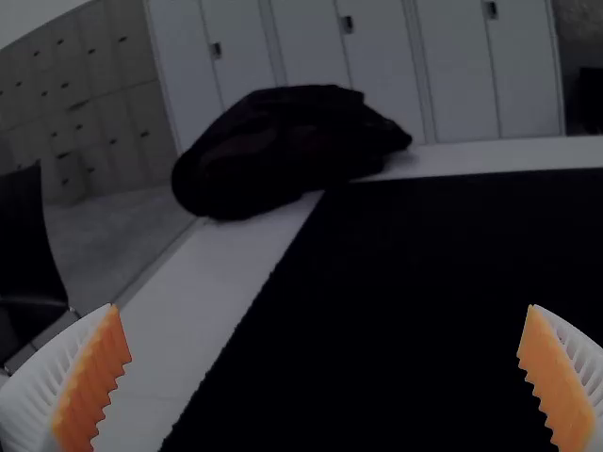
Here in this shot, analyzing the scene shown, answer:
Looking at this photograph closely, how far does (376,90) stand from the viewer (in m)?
3.28

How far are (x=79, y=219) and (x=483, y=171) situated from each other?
11.602 feet

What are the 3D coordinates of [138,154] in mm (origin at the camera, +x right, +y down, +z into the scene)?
(-1480, -624, 3748)

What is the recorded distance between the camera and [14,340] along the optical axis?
122.1 centimetres

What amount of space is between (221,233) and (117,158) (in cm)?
336.6

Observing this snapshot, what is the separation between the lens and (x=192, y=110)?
11.605 feet

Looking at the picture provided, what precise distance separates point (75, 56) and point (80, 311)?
7.625 ft

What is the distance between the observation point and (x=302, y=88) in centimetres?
101.2

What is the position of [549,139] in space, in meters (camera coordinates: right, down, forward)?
(0.474, -0.205, 1.008)

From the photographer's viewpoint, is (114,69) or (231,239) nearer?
(231,239)

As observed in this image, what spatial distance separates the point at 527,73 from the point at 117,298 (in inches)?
109.55

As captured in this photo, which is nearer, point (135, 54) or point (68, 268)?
point (68, 268)

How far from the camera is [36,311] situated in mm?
1353

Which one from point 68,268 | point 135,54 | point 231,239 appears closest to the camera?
point 231,239

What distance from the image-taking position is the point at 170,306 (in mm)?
637

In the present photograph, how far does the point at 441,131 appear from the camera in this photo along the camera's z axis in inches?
130.70

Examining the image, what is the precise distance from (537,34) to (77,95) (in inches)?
136.50

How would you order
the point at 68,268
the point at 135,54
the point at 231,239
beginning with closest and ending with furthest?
1. the point at 231,239
2. the point at 68,268
3. the point at 135,54

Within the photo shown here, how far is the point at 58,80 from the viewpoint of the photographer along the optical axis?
355.7 centimetres

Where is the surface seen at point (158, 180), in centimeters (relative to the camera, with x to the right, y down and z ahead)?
(-131.6, -42.5, 381.8)

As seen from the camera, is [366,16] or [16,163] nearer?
[366,16]

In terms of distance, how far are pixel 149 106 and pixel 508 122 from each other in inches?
101.19

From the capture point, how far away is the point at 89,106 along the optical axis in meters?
3.63
